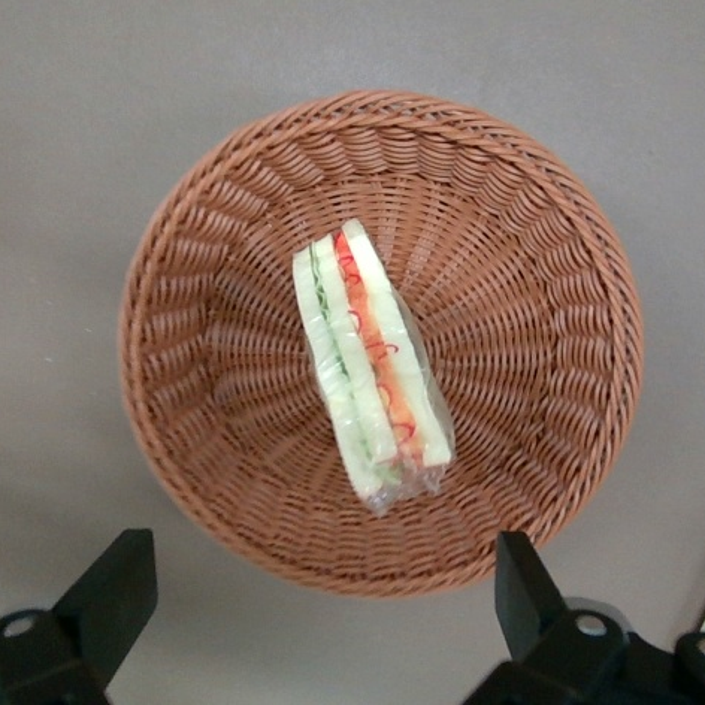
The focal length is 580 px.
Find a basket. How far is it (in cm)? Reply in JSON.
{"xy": [203, 257], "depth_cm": 34.0}
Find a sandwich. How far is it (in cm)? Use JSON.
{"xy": [369, 371], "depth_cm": 28.0}
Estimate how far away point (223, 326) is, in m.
0.365
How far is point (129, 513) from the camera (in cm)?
41.2
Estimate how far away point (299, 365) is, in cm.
36.4
